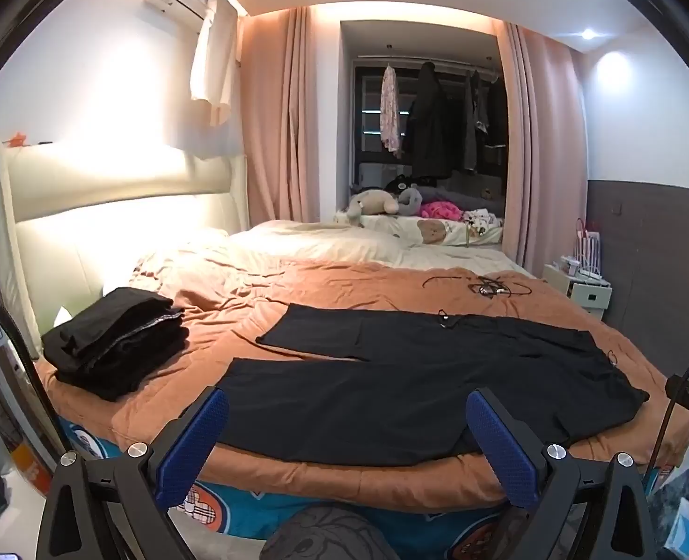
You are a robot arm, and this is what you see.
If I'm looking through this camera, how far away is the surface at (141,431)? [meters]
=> 0.320 meters
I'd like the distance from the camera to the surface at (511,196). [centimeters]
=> 160.1 centimeters
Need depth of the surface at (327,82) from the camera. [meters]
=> 1.644 meters
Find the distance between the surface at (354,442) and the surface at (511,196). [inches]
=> 71.9 inches
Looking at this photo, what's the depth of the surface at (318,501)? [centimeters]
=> 29.4 centimeters
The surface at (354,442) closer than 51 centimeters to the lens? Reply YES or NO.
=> YES
